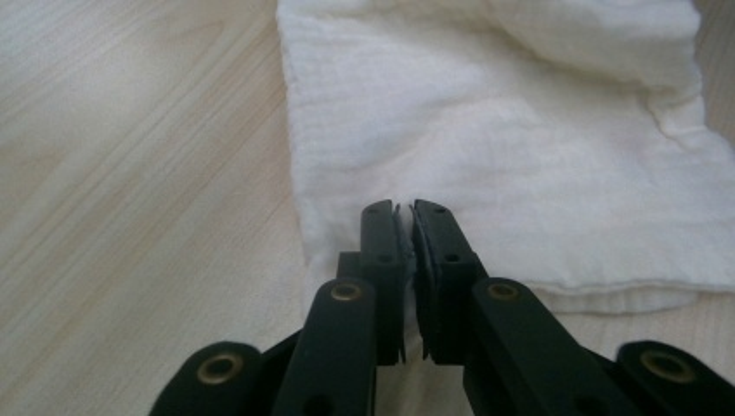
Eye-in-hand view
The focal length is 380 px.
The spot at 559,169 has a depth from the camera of 112 mm.
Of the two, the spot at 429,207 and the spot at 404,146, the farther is the spot at 404,146.
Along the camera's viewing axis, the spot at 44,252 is 115 mm out.
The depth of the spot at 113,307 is 109 mm.
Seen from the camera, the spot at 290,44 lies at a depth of 144 mm.
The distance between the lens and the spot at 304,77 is 131 mm.
